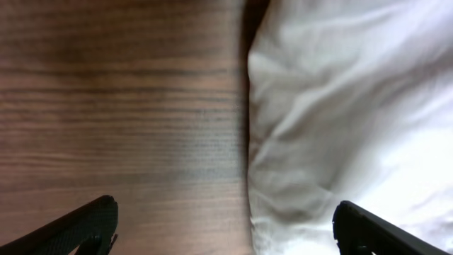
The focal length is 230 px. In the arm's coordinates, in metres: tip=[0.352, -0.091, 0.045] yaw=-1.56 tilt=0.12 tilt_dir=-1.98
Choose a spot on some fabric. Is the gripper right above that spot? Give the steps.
Fabric: pixel (351, 57)
Spot straight below the gripper: (216, 138)
Gap right in the picture ≈ 0.076 m
Gap up in the picture ≈ 0.049 m
Picture right, in the arm's axes = (cos(yaw), sin(yaw)) = (cos(-1.56), sin(-1.56)) = (0.011, -1.000)
Picture up, in the arm's axes = (-sin(yaw), cos(yaw)) = (1.000, 0.011)
Move = gap right * picture right + gap up * picture up = 0.076 * (0.011, -1.000) + 0.049 * (1.000, 0.011) = (0.050, -0.075) m
Goal = tip + move = (0.352, -0.091) + (0.050, -0.075) = (0.402, -0.166) m
Length of the move = sqrt(0.050^2 + (-0.075)^2) = 0.090 m
Lined up (within 0.02 m)? 0.090 >= 0.02, so no
